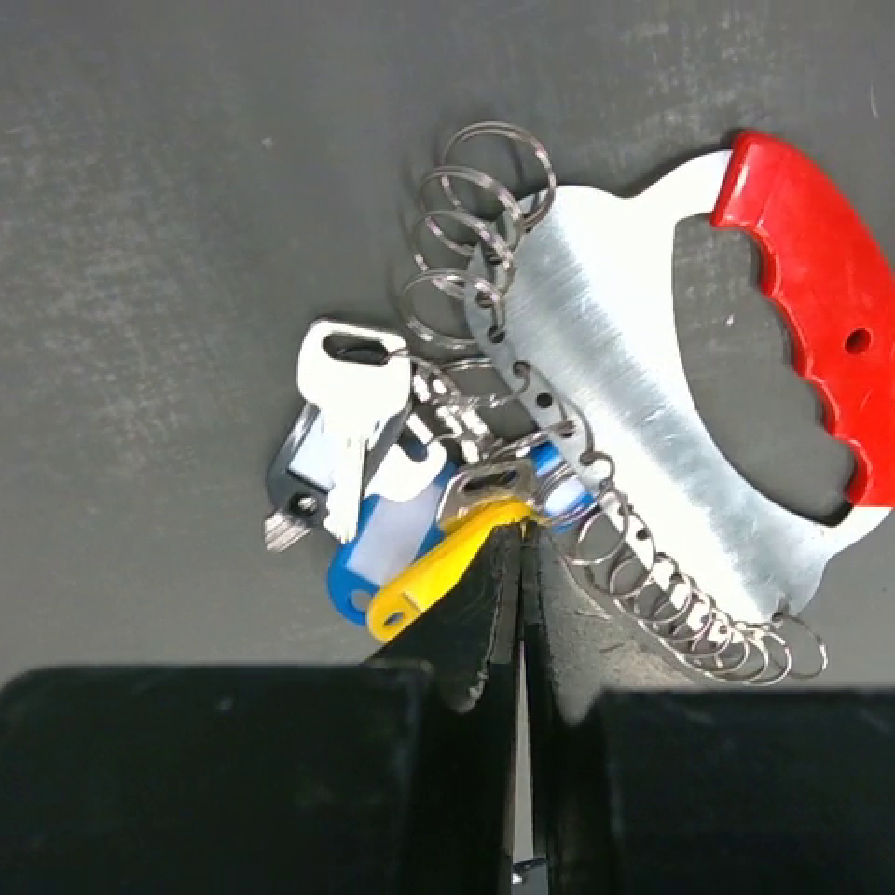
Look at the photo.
Left or right: which way must the jaws travel to line up with the red curved grip? Return JSON.
=> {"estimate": "right"}
Project the fingertip-to-red curved grip vector onto the approach axis: how long is it? (in m) Roughly is fine. Return JSON.
=> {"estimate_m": 0.06}
